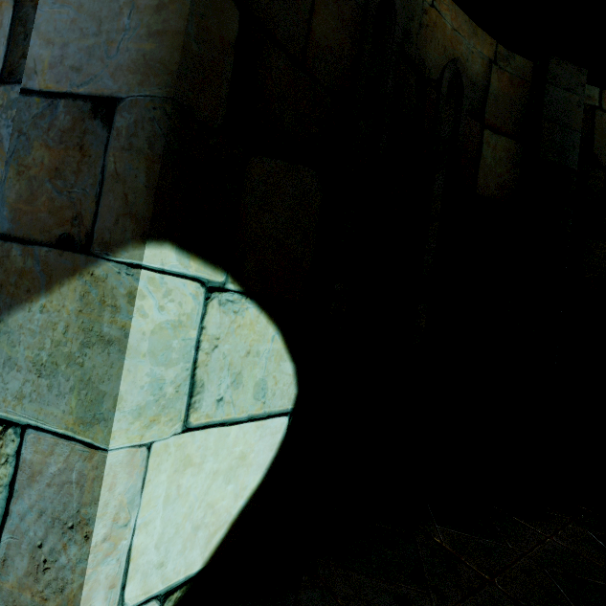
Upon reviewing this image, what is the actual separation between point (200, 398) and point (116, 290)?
0.55 meters

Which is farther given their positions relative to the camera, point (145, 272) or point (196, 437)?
point (196, 437)

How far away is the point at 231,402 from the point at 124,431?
451 millimetres

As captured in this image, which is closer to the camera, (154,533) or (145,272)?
(145,272)

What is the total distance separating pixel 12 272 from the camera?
1158 millimetres

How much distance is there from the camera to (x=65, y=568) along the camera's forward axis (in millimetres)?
1036

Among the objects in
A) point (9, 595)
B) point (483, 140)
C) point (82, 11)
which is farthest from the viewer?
point (483, 140)

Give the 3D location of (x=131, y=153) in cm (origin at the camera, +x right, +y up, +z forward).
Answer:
(-63, 55, 112)

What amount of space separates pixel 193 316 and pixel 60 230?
0.57 meters

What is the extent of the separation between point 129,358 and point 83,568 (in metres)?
0.71

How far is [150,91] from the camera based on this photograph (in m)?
1.13

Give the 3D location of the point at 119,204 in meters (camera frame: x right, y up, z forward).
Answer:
(-0.67, 0.36, 1.12)

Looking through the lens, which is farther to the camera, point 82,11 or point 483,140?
point 483,140

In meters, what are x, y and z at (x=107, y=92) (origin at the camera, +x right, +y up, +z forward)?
(-0.74, 0.79, 1.16)

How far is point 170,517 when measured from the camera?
4.07 feet

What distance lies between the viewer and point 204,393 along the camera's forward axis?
4.31 ft

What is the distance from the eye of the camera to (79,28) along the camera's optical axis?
1.20 meters

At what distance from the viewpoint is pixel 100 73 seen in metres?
1.17

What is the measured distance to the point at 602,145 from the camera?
10.3ft

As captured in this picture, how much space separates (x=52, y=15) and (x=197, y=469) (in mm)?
1944

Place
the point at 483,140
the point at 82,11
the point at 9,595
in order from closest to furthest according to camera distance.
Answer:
1. the point at 9,595
2. the point at 82,11
3. the point at 483,140

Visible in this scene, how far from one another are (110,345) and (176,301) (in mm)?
267

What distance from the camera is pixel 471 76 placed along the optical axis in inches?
106
